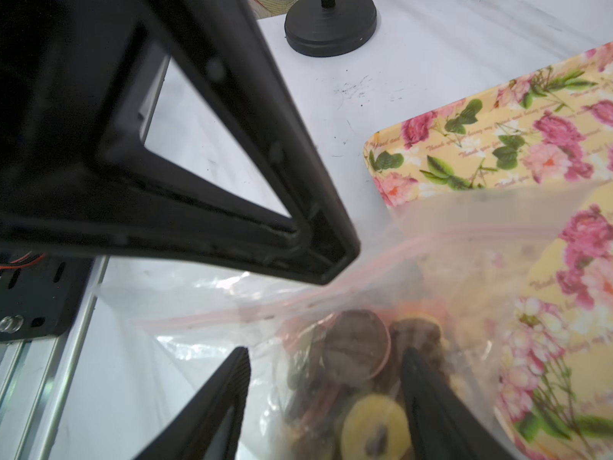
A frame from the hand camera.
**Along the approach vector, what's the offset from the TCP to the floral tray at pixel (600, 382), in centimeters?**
2.5

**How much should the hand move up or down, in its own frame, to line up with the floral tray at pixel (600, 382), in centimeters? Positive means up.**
-4.5

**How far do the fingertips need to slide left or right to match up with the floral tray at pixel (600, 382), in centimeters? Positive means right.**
14.5

